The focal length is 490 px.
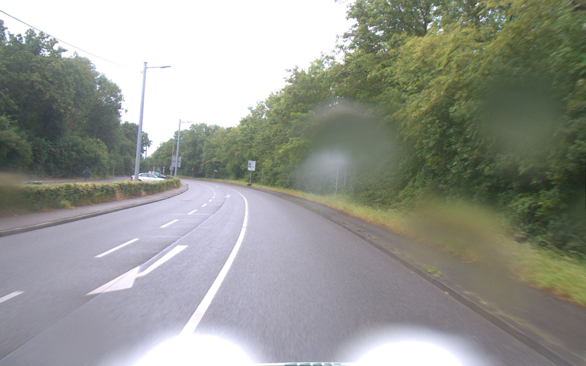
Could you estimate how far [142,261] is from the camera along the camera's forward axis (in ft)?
30.4

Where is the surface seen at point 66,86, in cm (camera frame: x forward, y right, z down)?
(6262, -2940, -1132)

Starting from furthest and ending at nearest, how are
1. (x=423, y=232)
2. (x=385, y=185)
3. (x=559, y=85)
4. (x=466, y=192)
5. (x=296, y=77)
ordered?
1. (x=296, y=77)
2. (x=385, y=185)
3. (x=466, y=192)
4. (x=423, y=232)
5. (x=559, y=85)

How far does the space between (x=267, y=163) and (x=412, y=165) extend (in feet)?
183

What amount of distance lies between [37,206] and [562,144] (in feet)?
53.4

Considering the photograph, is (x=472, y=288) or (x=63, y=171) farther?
(x=63, y=171)

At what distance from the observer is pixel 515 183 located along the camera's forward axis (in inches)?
464

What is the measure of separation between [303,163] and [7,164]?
32.1m

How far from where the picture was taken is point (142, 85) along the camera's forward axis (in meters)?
34.8

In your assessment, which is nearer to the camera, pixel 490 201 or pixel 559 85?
pixel 559 85

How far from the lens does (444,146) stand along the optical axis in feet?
48.4

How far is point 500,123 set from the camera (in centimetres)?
1170

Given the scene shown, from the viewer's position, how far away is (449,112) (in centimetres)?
1423

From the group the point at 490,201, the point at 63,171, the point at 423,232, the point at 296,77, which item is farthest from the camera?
the point at 63,171

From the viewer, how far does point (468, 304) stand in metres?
6.27

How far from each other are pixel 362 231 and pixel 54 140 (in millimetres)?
61777

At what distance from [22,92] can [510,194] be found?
6030 cm

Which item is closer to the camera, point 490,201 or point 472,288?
point 472,288

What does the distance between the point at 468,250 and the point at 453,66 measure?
6045 millimetres

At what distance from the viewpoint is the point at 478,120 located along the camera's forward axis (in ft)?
38.9

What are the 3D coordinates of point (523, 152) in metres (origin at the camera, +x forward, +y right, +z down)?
(10.96, 5.01, -0.60)

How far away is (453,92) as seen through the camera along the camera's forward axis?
46.4ft

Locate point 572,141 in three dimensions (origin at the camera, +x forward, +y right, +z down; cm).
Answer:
(1060, 591, -79)
